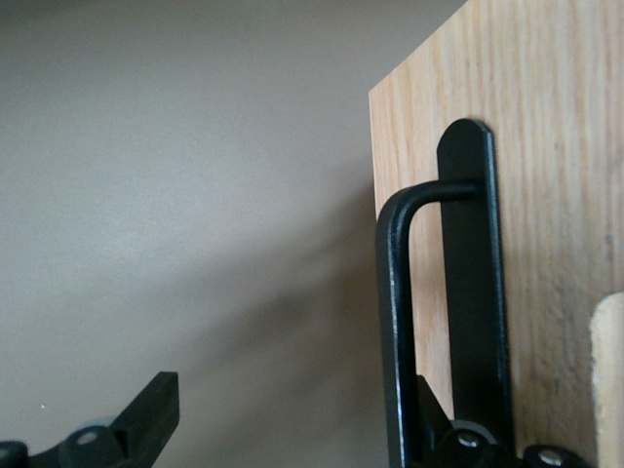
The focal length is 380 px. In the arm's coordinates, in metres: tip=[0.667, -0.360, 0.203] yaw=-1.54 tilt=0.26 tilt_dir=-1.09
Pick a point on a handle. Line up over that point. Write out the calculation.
Handle: at (395, 323)
Going straight down, the gripper lands at: (251, 284)
Error right in the image ≈ 0.027 m
Error up in the image ≈ 0.028 m (as if seen from straight overhead; perspective puts the point's pixel below the landing spot)
Image right, in the arm's axes = (cos(yaw), sin(yaw)) = (cos(-1.54), sin(-1.54)) = (0.031, -1.000)
Image up, in the arm's axes = (-sin(yaw), cos(yaw)) = (1.000, 0.031)
Move = error right · image right + error up · image up = 0.027 · (0.031, -1.000) + 0.028 · (1.000, 0.031) = (0.029, -0.026) m
Target = tip + move = (0.667, -0.360) + (0.029, -0.026) = (0.696, -0.386) m
Length of the move = √(0.029² + (-0.026)²) = 0.039 m
Already lined up (within 0.02 m)? 0.039 ≥ 0.02, so no
